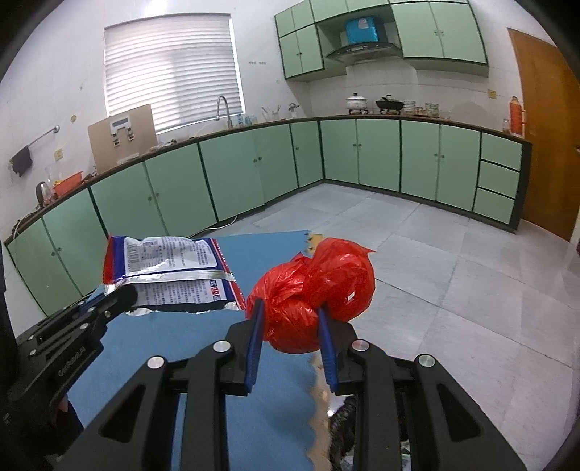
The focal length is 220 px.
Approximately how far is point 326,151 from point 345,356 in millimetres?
2520

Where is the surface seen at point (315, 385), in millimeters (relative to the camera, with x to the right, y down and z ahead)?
(27, 150, 206)

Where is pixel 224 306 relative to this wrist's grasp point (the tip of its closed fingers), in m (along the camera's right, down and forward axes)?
(-0.058, 0.015, 0.054)

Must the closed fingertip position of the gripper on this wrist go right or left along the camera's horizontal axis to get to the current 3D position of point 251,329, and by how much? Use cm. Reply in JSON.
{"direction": "left", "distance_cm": 1.9}

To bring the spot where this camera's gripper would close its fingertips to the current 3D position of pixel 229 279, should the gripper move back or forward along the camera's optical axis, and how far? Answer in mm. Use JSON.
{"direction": "forward", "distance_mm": 68}

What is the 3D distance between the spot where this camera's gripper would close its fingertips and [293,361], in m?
0.145

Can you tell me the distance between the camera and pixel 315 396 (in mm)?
196

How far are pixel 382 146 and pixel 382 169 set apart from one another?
0.742 ft

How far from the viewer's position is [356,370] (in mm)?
73

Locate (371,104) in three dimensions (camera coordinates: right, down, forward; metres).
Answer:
(0.949, -1.674, 2.096)

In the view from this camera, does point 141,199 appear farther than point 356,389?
Yes

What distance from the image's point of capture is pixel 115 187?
1.118 meters

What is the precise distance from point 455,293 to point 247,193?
1.708m

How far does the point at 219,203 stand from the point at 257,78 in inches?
64.88

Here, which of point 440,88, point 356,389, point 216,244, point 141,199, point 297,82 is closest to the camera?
point 356,389

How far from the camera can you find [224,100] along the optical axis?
1.740 m

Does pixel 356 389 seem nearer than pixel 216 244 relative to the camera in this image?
Yes

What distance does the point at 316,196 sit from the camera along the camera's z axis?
2.221 metres

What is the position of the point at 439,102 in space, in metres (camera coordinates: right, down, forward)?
(1.509, -1.467, 1.525)

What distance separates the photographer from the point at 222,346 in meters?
0.081

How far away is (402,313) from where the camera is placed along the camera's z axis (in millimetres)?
857

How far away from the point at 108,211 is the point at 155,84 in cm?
129.2

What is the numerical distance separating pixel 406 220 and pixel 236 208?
1.400 m

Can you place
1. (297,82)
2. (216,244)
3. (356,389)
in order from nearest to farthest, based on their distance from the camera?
(356,389) → (216,244) → (297,82)

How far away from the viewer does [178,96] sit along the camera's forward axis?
1.576 meters

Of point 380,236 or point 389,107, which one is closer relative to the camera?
point 380,236

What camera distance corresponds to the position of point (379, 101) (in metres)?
1.720
